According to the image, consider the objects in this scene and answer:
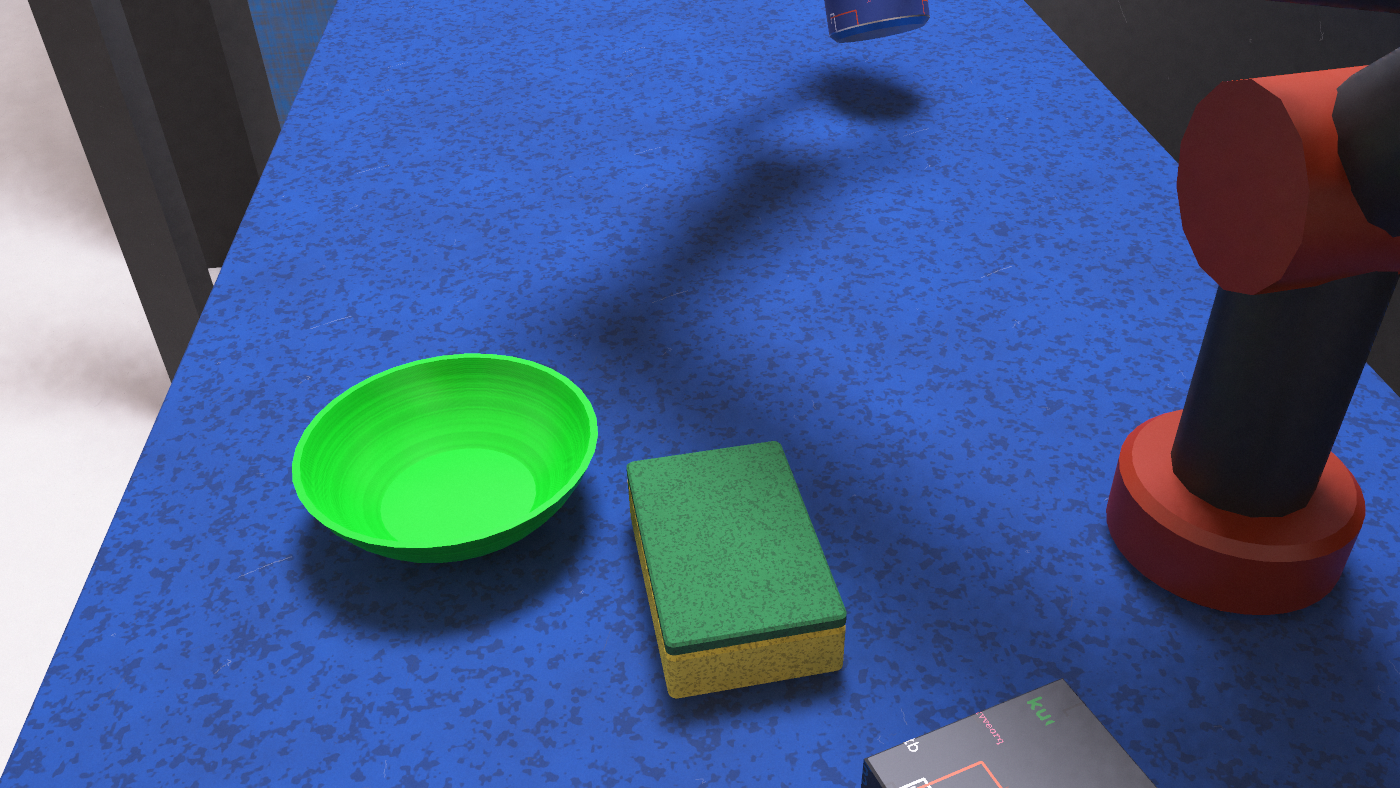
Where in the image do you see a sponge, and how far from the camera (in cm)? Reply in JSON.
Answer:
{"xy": [733, 570], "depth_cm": 41.2}

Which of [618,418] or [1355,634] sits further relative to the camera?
[618,418]

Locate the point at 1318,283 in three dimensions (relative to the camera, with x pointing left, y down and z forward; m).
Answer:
(-0.189, -0.034, 0.359)

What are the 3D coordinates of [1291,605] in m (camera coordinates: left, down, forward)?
(-0.212, 0.076, 0.421)

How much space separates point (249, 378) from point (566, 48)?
431 millimetres

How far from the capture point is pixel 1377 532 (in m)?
0.46

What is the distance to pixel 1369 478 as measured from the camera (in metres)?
0.48

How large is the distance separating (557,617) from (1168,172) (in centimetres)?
48.0

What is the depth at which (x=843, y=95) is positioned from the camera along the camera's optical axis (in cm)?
80.6

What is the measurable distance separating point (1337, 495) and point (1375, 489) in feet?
0.23

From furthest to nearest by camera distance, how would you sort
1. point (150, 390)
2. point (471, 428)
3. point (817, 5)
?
1. point (150, 390)
2. point (817, 5)
3. point (471, 428)

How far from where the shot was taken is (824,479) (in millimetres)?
493

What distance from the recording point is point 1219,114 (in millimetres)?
362

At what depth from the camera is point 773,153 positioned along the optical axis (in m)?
0.74

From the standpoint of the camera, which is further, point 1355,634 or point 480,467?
point 480,467

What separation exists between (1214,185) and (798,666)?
0.682 ft

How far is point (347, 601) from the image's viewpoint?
445 mm

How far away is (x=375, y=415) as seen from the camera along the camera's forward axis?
1.637ft
